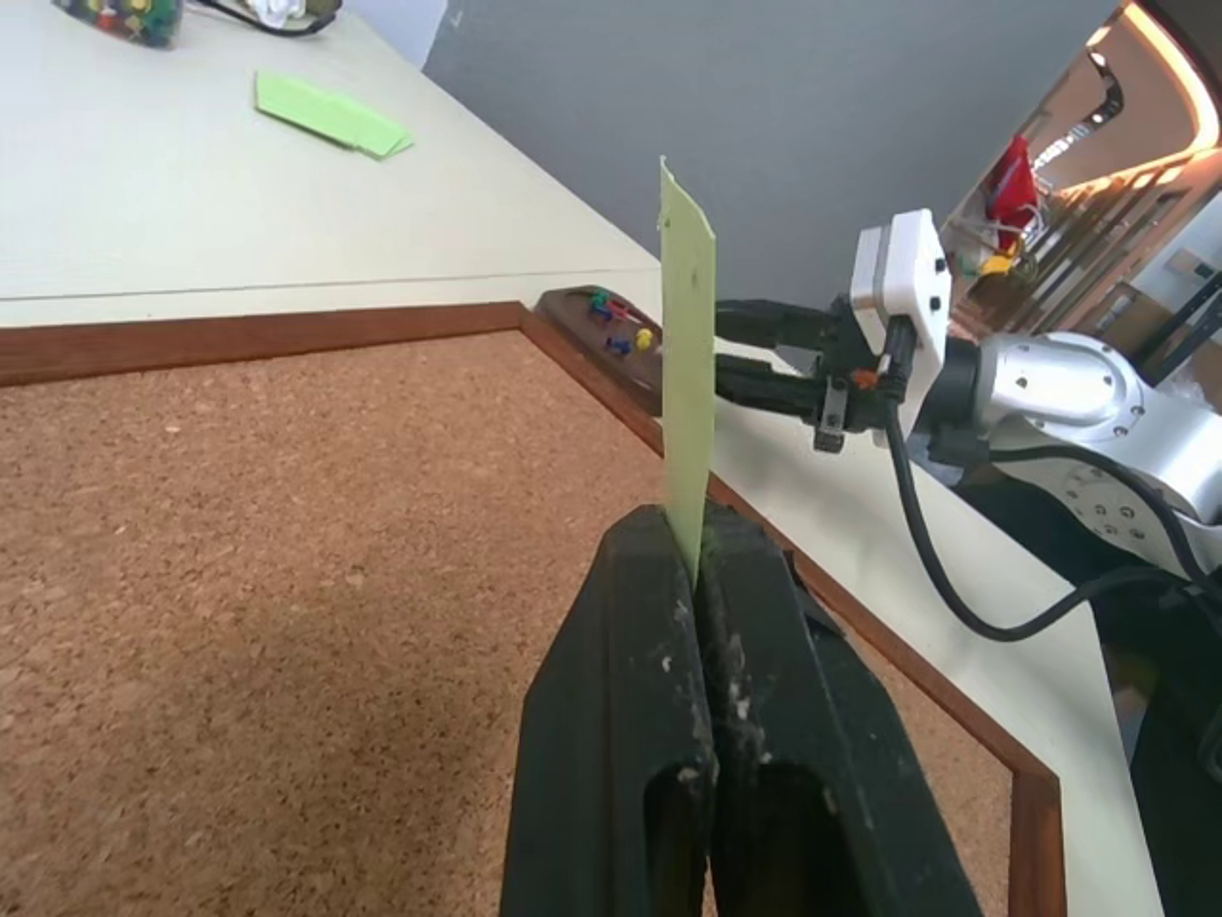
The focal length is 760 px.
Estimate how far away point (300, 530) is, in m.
0.177
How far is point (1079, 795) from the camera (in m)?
0.309
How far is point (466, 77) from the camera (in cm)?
84.1
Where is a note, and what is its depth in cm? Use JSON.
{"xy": [684, 453], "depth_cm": 8.2}
